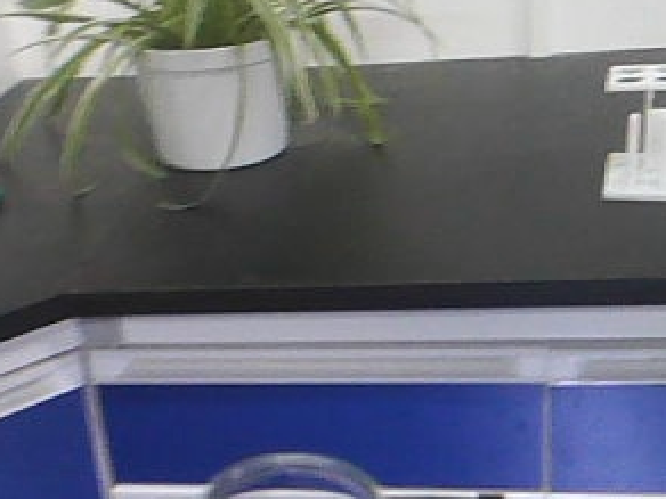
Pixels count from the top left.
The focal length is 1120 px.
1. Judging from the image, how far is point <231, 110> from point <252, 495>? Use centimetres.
104.6
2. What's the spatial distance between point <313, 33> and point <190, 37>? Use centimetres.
17.5
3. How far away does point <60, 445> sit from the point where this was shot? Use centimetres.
98.0
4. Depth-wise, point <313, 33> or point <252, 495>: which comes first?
point <252, 495>
